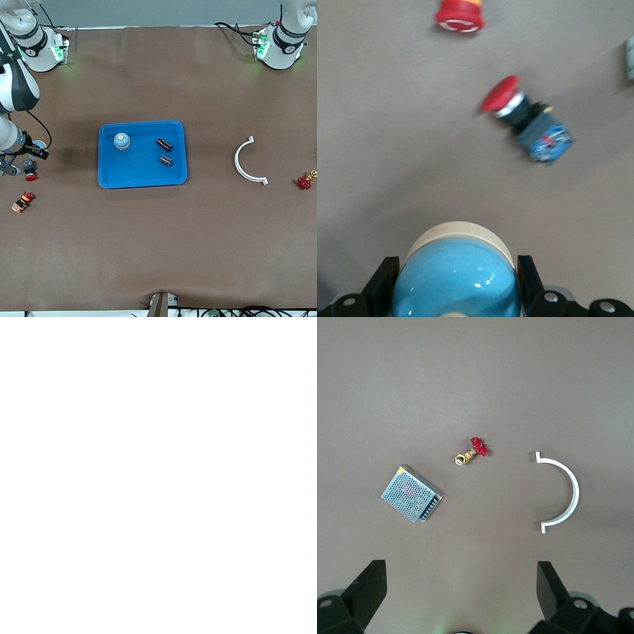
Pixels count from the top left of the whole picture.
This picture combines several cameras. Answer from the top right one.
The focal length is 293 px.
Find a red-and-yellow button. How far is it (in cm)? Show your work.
Location: (458, 6)
Endpoints: (439, 6), (481, 6)
Apparent size = 481 − 439 = 42 px
Physical size ≈ 3.1 cm
Distance = focal length × physical size / apparent size = 293 × 3.1 / 42 = 21.6 cm
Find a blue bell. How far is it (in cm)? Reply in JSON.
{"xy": [457, 284], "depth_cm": 11.3}
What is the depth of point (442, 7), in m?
0.215
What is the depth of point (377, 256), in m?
0.286
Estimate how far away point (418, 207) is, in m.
0.278
